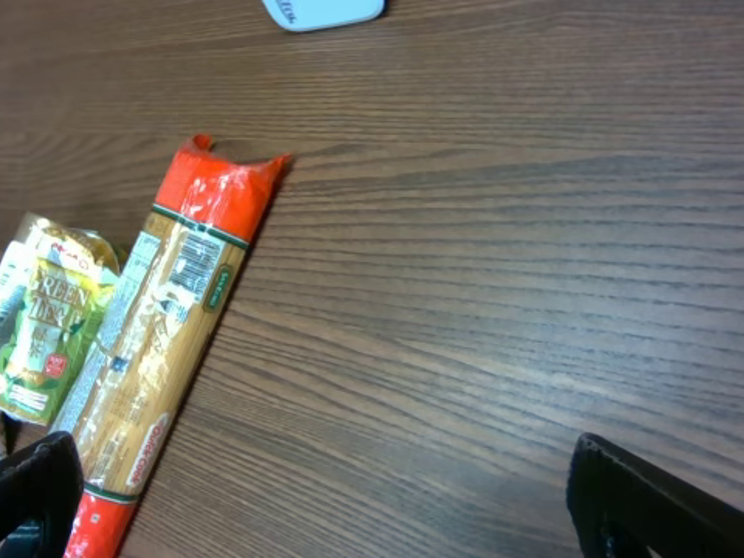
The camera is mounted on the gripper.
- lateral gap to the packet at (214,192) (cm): 7.3 left
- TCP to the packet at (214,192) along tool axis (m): 0.251
